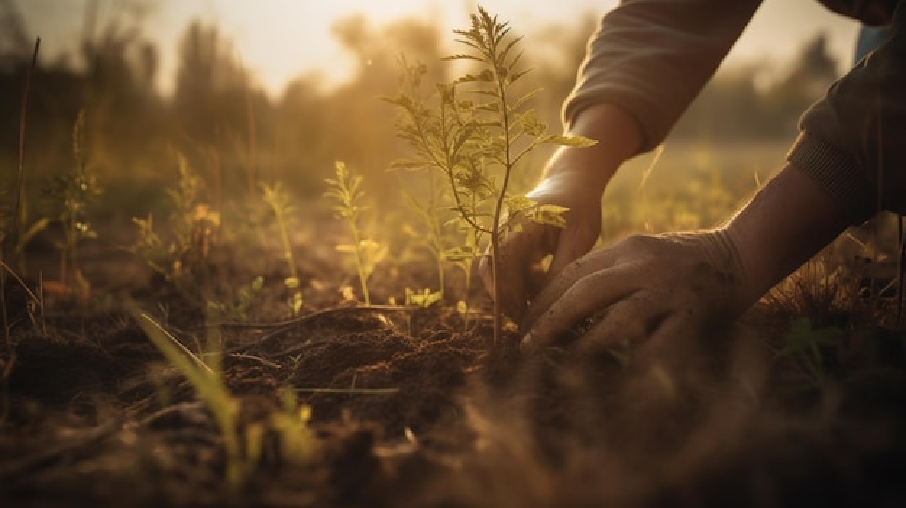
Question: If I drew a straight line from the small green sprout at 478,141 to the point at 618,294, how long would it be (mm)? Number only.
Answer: 162

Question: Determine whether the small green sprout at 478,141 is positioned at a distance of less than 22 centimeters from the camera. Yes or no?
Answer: no

